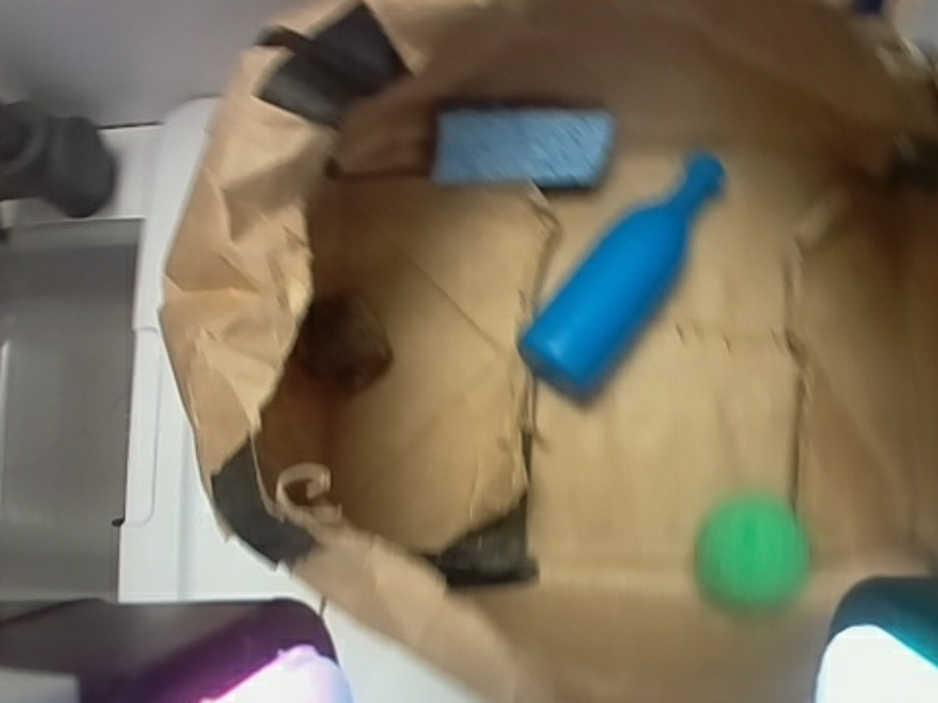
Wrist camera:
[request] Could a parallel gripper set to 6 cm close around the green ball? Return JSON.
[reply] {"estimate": true}
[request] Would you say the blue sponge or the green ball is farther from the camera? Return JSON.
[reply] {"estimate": "blue sponge"}
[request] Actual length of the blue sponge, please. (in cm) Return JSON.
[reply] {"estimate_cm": 7.0}
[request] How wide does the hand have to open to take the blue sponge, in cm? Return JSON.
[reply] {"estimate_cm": 2.9}
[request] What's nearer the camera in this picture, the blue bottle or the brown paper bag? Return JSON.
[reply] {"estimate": "brown paper bag"}
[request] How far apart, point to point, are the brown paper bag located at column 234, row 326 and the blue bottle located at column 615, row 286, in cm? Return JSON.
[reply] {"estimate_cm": 13.4}
